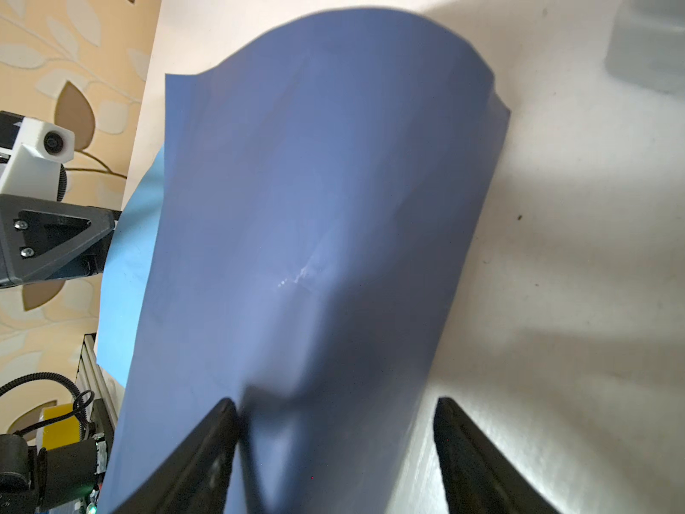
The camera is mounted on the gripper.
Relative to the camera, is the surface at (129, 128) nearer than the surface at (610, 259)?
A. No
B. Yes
A. No
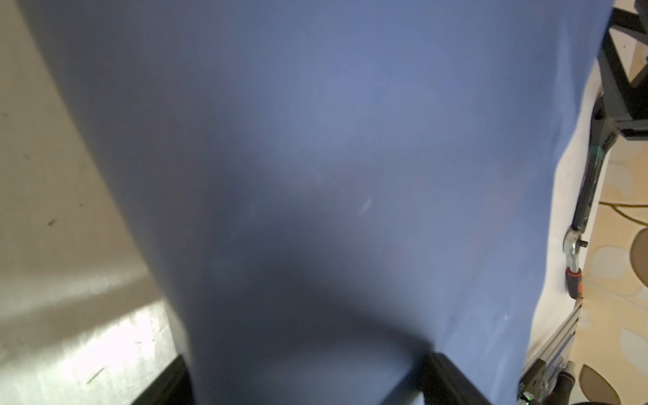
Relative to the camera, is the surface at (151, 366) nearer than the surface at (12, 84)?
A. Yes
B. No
B. No
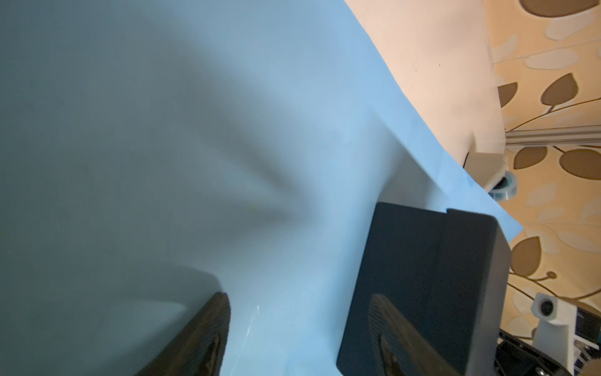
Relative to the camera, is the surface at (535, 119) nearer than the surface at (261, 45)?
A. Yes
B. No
B. No
